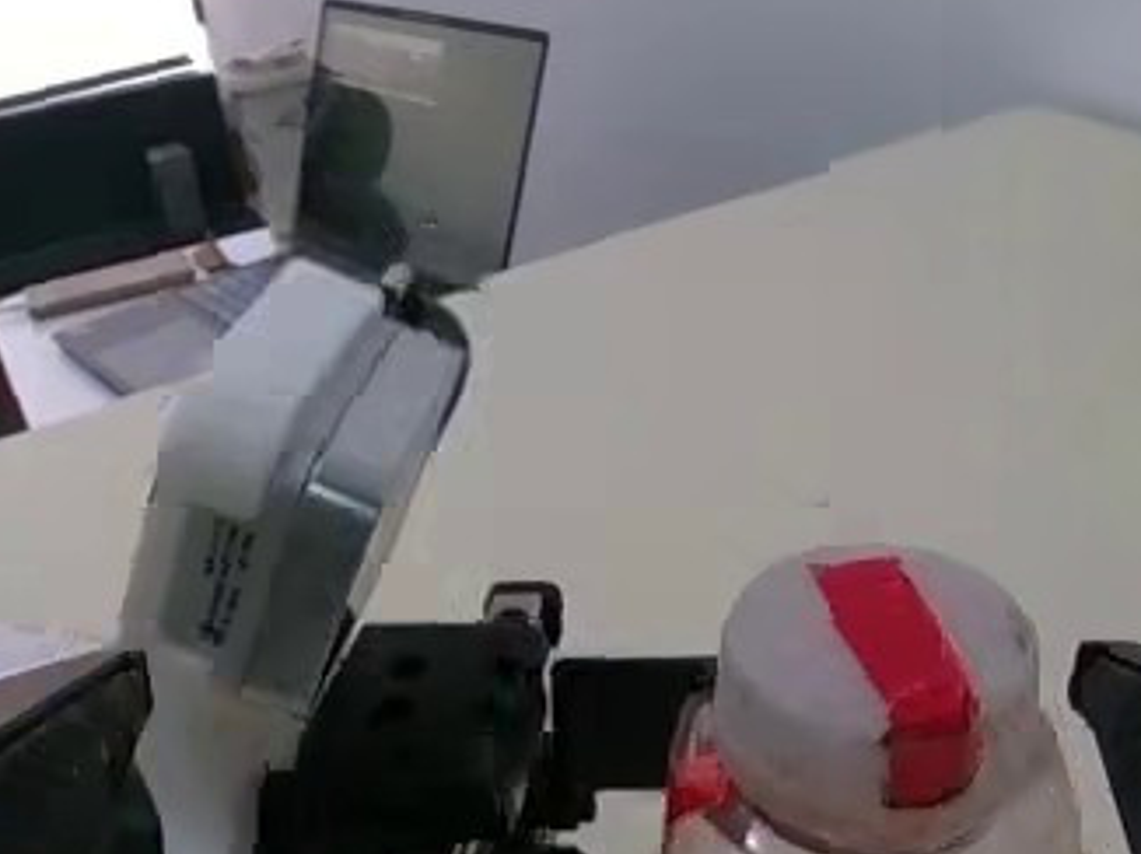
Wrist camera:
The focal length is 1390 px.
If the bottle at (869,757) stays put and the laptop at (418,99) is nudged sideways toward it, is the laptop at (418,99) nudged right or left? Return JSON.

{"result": "right"}

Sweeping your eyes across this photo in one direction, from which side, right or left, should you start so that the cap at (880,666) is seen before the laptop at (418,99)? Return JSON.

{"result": "right"}

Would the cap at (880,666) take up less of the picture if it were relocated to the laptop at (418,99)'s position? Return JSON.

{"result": "yes"}

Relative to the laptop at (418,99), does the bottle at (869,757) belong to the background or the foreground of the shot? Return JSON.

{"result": "the foreground"}

